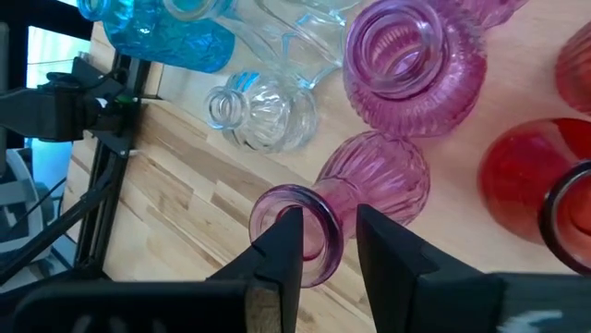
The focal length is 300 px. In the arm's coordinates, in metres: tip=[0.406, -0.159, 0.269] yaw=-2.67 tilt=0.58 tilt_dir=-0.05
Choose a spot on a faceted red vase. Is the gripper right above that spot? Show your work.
Faceted red vase: pixel (534, 176)
Spot straight below the gripper: (329, 217)
Gap right in the image ≈ 0.070 m
Gap up in the image ≈ 0.012 m
Image right, in the arm's axes = (cos(yaw), sin(yaw)) = (cos(-2.67), sin(-2.67)) = (-0.891, -0.454)
Image up, in the arm's axes = (-sin(yaw), cos(yaw)) = (0.454, -0.891)
Move = gap right × image right + gap up × image up = 0.070 × (-0.891, -0.454) + 0.012 × (0.454, -0.891) = (-0.057, -0.042) m
Goal = tip + move = (0.406, -0.159) + (-0.057, -0.042) = (0.349, -0.201) m
Distance to move = √((-0.057)² + (-0.042)²) = 0.071 m
Lined up (within 0.02 m)? 0.071 ≥ 0.02, so no
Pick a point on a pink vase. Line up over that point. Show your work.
Pink vase: pixel (416, 55)
Spot straight below the gripper: (329, 217)
Gap right in the image ≈ 0.023 m
Gap up in the image ≈ 0.061 m
Image right, in the arm's axes = (cos(yaw), sin(yaw)) = (cos(-2.67), sin(-2.67)) = (-0.891, -0.454)
Image up, in the arm's axes = (-sin(yaw), cos(yaw)) = (0.454, -0.891)
Move = gap right × image right + gap up × image up = 0.023 × (-0.891, -0.454) + 0.061 × (0.454, -0.891) = (0.007, -0.065) m
Goal = tip + move = (0.406, -0.159) + (0.007, -0.065) = (0.413, -0.224) m
Distance to move = √(0.007² + (-0.065)²) = 0.065 m
Lined up before moving (within 0.02 m)? 0.065 ≥ 0.02, so no
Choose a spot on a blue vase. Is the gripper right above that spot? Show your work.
Blue vase: pixel (191, 45)
Spot straight below the gripper: (329, 217)
Gap right in the image ≈ -0.156 m
Gap up in the image ≈ 0.105 m
Image right, in the arm's axes = (cos(yaw), sin(yaw)) = (cos(-2.67), sin(-2.67)) = (-0.891, -0.454)
Image up, in the arm's axes = (-sin(yaw), cos(yaw)) = (0.454, -0.891)
Move = gap right × image right + gap up × image up = -0.156 × (-0.891, -0.454) + 0.105 × (0.454, -0.891) = (0.187, -0.023) m
Goal = tip + move = (0.406, -0.159) + (0.187, -0.023) = (0.593, -0.182) m
Distance to move = √(0.187² + (-0.023)²) = 0.188 m
Lined up (within 0.02 m)? 0.188 ≥ 0.02, so no
